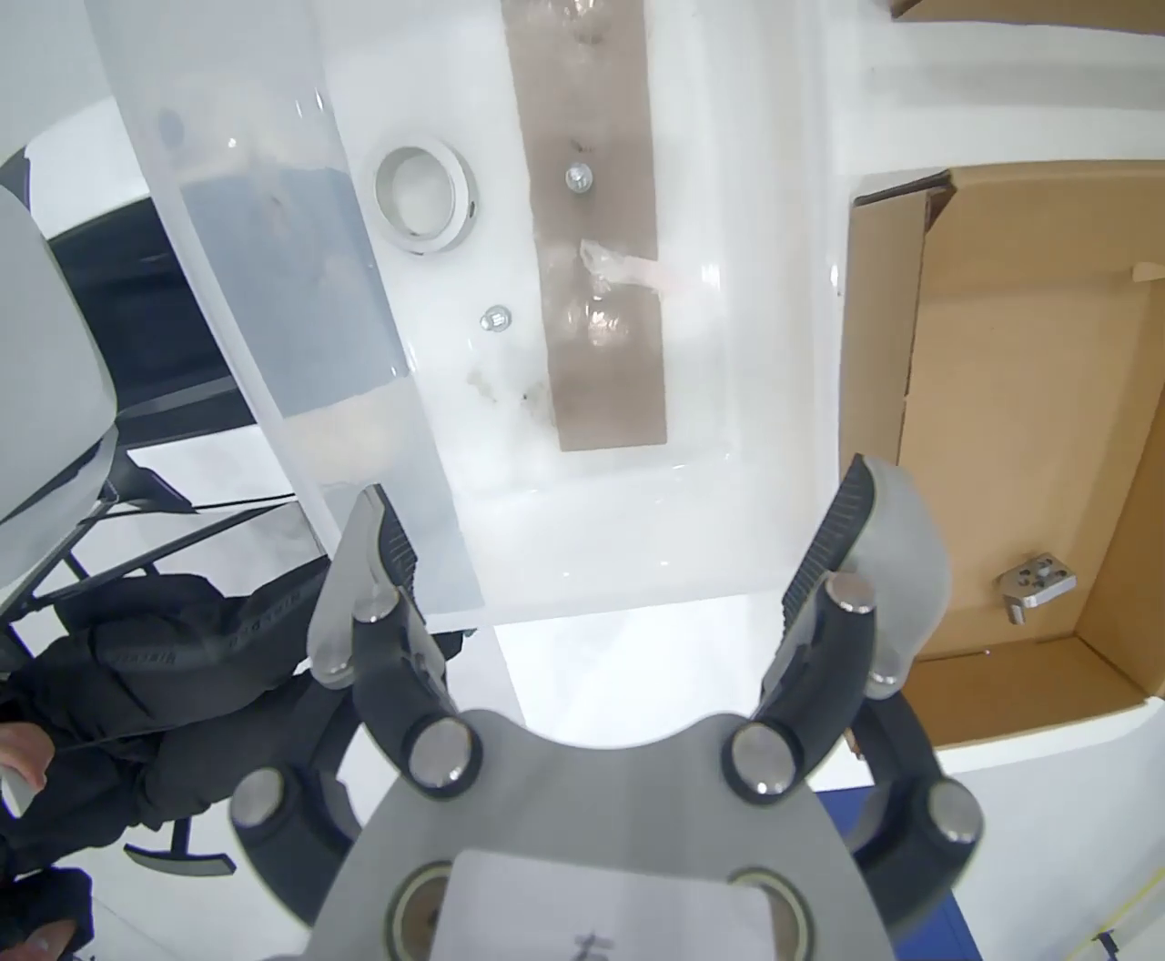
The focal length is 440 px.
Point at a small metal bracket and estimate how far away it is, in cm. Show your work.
Pixel: (1036, 584)
Edges: (1005, 603), (1063, 563)
Size in pixels = √((1063 − 1005)² + (603 − 563)²) = 70 px
Real size ≈ 4.5 cm
Depth = focal length × real size / size in pixels = 440 × 4.5 / 70 = 28.3 cm
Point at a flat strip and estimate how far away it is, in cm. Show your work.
Pixel: (602, 365)
Edges: (533, 226), (656, 218)
Size in pixels = √((656 − 533)² + (226 − 218)²) = 123 px
Real size ≈ 5.9 cm
Depth = focal length × real size / size in pixels = 440 × 5.9 / 123 = 21.1 cm
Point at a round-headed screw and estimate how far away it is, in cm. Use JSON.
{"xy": [580, 177], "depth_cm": 19.5}
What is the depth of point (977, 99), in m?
0.179
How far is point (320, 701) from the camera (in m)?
0.079
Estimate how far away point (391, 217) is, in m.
0.203
